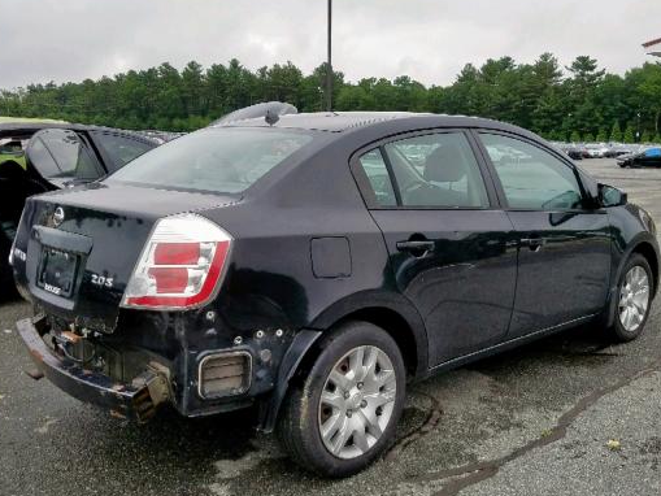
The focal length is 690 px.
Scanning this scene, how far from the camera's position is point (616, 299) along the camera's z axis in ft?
14.8

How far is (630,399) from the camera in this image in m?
3.83

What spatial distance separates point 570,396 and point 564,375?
34 centimetres

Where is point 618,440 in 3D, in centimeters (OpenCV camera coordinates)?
(140, 93, 330)

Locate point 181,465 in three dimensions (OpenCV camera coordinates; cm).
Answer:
(-66, 97, 309)

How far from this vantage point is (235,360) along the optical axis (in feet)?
8.60

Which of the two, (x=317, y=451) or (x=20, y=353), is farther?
(x=20, y=353)

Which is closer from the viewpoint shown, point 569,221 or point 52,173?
point 569,221

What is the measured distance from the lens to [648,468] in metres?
3.03

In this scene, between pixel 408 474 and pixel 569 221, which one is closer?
pixel 408 474

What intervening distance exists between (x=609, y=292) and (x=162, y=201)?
119 inches

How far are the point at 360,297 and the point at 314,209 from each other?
16.3 inches

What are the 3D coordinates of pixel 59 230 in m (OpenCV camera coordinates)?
(-1.15, -0.07, 2.99)

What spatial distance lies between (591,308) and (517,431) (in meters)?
1.29

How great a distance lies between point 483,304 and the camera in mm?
3510

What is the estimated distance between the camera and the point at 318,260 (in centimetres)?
279

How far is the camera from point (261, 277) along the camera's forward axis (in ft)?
8.62

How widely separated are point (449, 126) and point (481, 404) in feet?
4.99

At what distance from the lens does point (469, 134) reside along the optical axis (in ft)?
12.2

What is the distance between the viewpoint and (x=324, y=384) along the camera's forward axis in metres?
2.80

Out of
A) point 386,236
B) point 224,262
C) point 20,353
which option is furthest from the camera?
point 20,353

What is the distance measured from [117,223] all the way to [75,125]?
410 cm

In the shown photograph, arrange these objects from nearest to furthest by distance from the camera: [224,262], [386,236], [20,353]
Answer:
[224,262], [386,236], [20,353]
